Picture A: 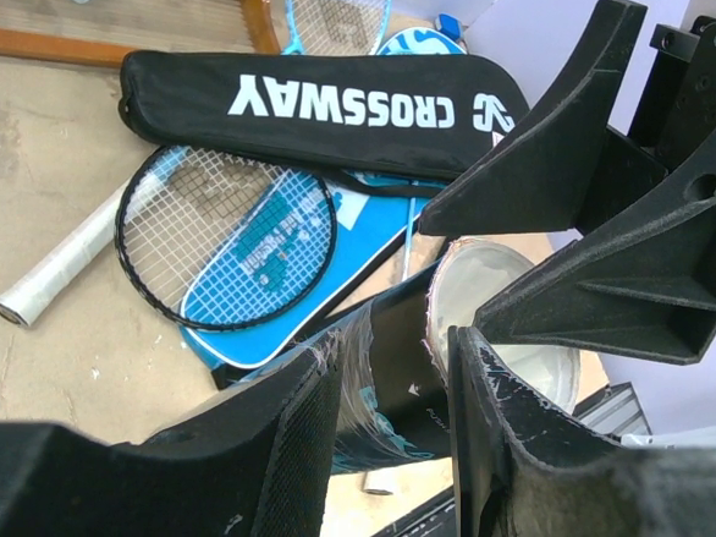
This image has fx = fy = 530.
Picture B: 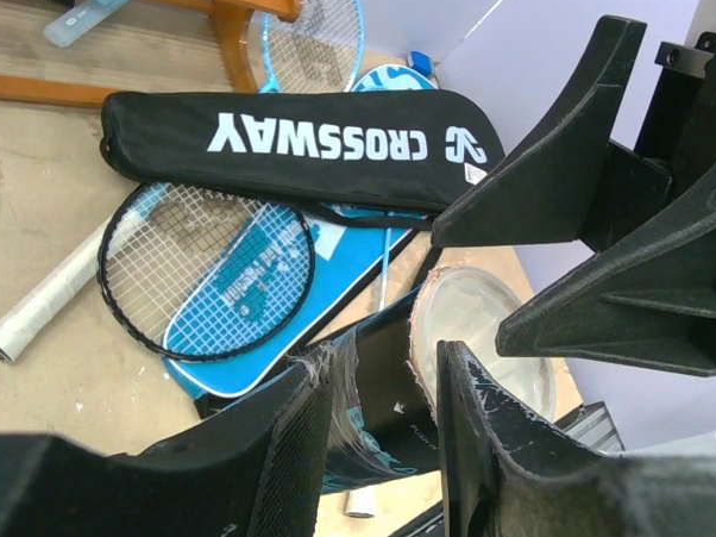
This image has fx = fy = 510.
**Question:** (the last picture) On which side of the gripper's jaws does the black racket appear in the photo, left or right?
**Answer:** Left

